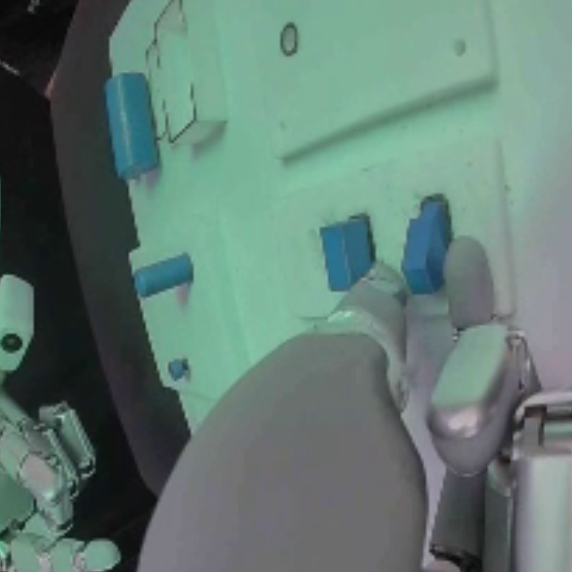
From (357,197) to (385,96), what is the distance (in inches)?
1.36

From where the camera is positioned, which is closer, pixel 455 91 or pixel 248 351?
pixel 455 91

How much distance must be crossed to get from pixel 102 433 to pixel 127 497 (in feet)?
0.428

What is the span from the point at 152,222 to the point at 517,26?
0.945 ft

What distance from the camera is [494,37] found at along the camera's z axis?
0.356 ft

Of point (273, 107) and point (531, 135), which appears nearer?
point (531, 135)

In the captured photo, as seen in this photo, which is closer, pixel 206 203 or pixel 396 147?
pixel 396 147

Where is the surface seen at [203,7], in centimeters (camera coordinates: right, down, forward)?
(-5.5, -12.8, 21.1)

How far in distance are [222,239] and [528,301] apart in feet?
0.597

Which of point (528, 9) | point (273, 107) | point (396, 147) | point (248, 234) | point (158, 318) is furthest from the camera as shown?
point (158, 318)

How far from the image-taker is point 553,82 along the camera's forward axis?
0.322ft

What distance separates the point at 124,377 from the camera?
0.511 meters

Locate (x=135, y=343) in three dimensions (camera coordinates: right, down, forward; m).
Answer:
(-0.175, 0.048, 0.441)

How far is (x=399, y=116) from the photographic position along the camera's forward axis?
5.59 inches

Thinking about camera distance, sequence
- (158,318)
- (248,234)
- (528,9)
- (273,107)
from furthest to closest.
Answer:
1. (158,318)
2. (248,234)
3. (273,107)
4. (528,9)

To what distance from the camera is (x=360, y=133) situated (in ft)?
0.517

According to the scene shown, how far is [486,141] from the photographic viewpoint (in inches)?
4.42

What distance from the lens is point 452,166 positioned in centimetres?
12.3

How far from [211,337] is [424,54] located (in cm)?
19.5

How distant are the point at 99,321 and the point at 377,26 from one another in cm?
52.7

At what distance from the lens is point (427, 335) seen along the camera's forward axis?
149mm

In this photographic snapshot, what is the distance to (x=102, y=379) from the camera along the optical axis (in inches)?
34.52

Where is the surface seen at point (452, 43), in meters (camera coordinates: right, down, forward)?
(0.052, -0.069, 0.115)
